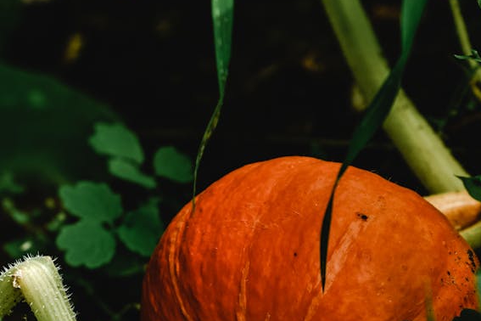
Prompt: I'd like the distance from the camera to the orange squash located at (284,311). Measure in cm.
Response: 66.3

